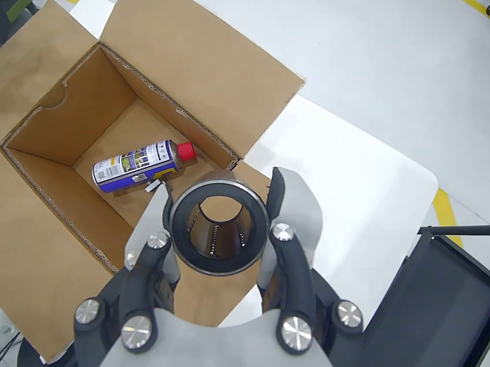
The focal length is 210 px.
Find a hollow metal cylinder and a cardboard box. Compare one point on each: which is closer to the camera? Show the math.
Hollow metal cylinder: at (204, 235), depth ≈ 11.9 cm
Cardboard box: at (65, 100), depth ≈ 34.4 cm
Comparison: 11.9 < 34.4
Answer: hollow metal cylinder
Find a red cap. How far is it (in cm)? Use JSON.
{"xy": [186, 152], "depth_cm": 40.4}
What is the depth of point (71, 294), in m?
0.259
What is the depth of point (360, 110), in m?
1.119
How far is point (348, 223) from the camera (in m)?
0.420
